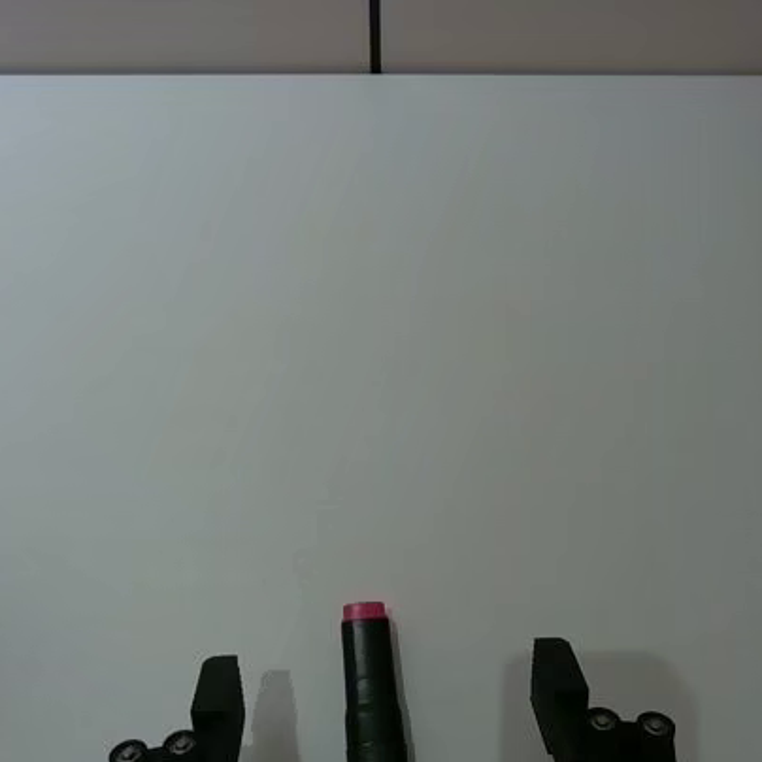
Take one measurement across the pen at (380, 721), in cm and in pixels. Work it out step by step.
Physical size ≈ 1.5 cm
Edge pixels: (346, 724), (402, 720)
Size in pixels = sqrt((402 - 346)^2 + (724 - 720)^2) = 56 px
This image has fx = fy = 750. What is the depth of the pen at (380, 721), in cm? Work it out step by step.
Distance from the camera = focal length * physical size / size in pixels = 750 * 1.5 / 56 = 20.1 cm
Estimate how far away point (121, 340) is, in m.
0.269
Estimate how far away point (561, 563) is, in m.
0.233
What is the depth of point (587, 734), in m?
0.143
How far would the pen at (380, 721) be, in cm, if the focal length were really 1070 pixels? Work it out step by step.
Distance from the camera = focal length * physical size / size in pixels = 1070 * 1.5 / 56 = 28.7 cm
